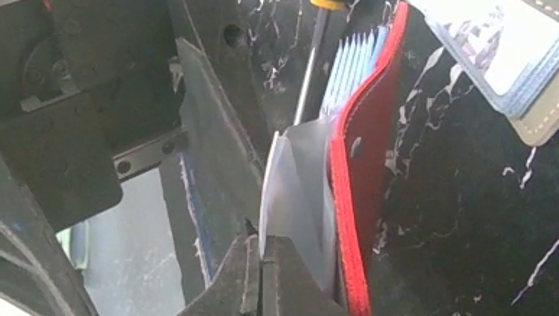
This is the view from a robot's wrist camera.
Camera distance of point [486, 100]?

22.3 centimetres

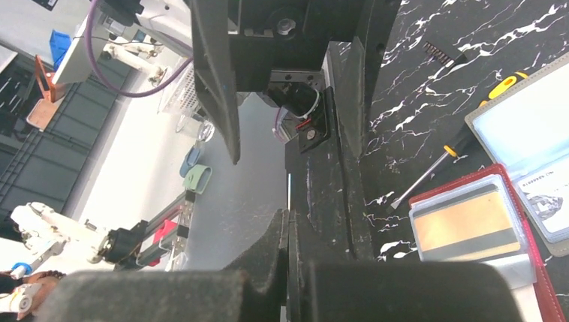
Camera distance of point [307, 6]?

24.1 centimetres

